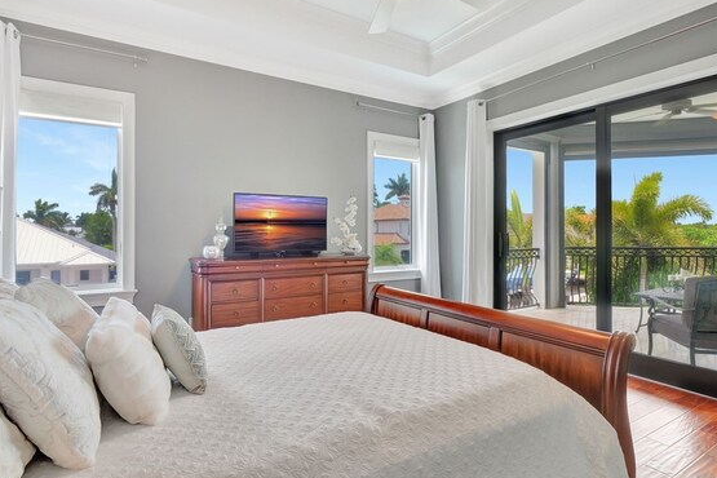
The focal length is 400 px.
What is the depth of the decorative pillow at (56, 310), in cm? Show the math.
Opposite edges: (19, 287), (86, 341)
Real span ≈ 30.0 cm
Apparent span = √((86 - 19)² + (341 - 287)²) = 86 px
Distance = focal length × real span / apparent span = 400 × 30.0 / 86 = 139.5 cm
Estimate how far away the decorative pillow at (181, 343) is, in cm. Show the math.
Opposite edges: (157, 304), (202, 393)
Real span ≈ 34.9 cm
Apparent span = √((202 - 157)² + (393 - 304)²) = 100 px
Distance = focal length × real span / apparent span = 400 × 34.9 / 100 = 139.6 cm
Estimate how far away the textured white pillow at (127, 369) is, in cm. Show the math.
Opposite edges: (110, 297), (157, 424)
Real span ≈ 38.6 cm
Apparent span = √((157 - 110)² + (424 - 297)²) = 135 px
Distance = focal length × real span / apparent span = 400 × 38.6 / 135 = 114.4 cm
